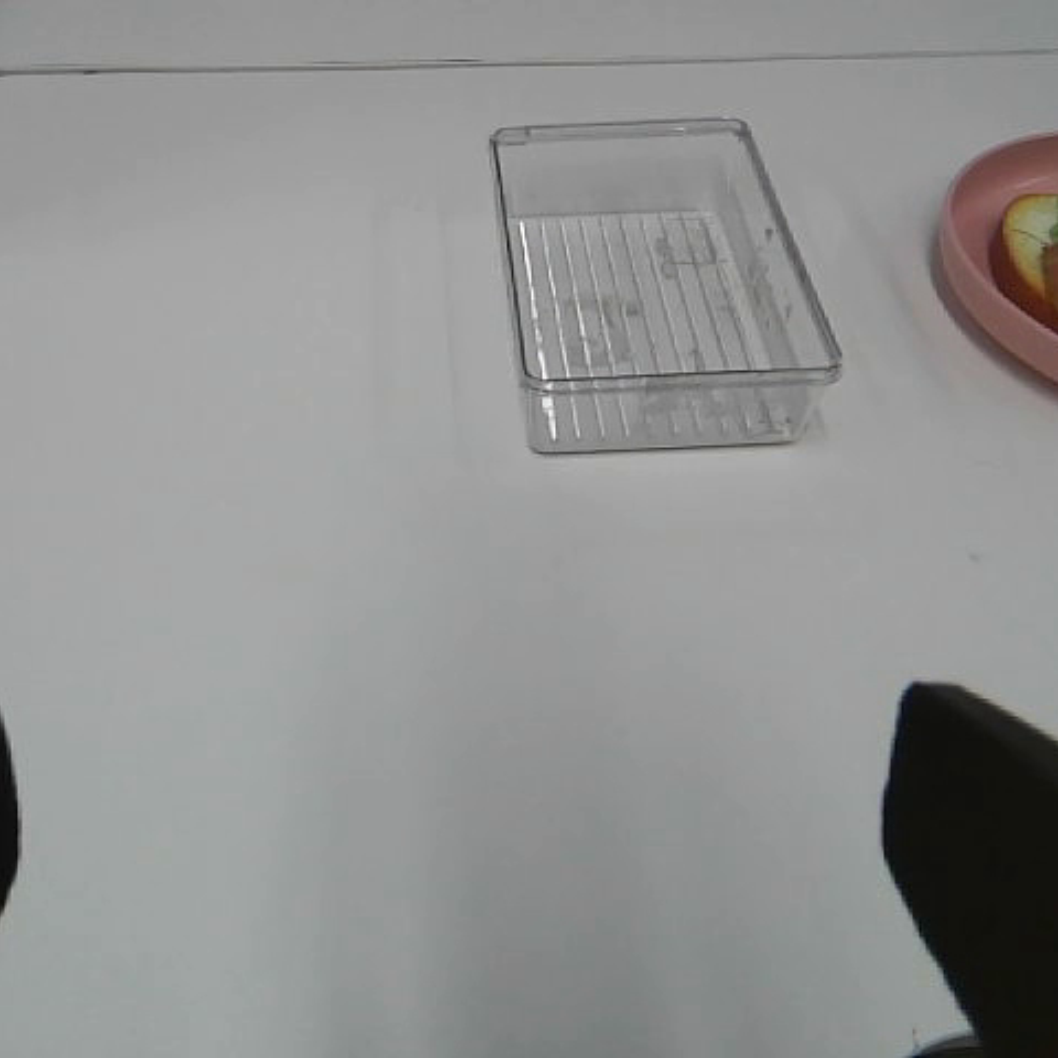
Operator: Please work out how wide the tray is.
A: 14.0 centimetres
B: 29.3 centimetres
C: 20.3 centimetres
D: 9.7 centimetres
Robot: A
